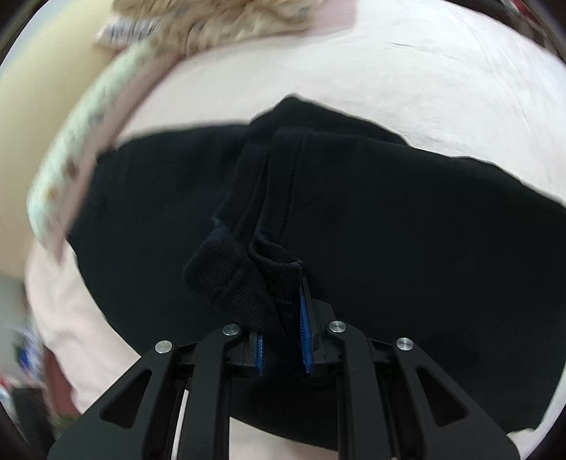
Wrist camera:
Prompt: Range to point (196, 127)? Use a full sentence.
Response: The range from the camera to point (196, 127) is 0.207 m.

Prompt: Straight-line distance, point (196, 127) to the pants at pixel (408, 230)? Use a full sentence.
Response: Going straight from point (196, 127) to the pants at pixel (408, 230) covers 0.221 m.

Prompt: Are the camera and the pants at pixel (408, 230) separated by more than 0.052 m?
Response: yes

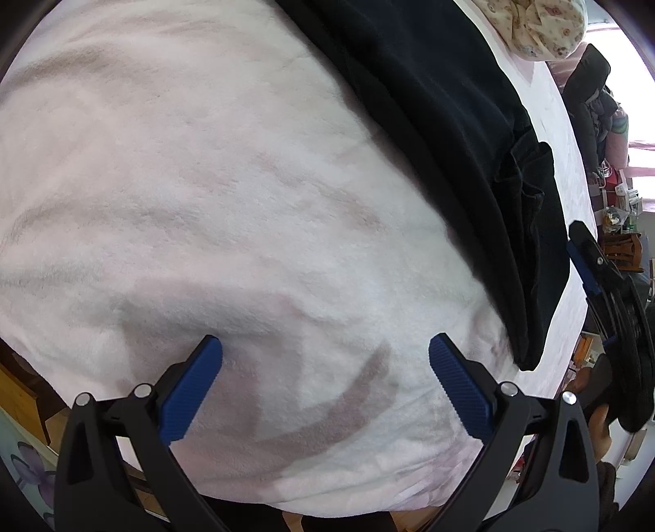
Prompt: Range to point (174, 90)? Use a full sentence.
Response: The range from the camera to point (174, 90) is 0.086 m.

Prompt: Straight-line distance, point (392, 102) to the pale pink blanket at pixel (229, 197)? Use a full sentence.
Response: Going straight from point (392, 102) to the pale pink blanket at pixel (229, 197) covers 0.106 m.

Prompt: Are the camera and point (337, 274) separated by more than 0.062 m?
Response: yes

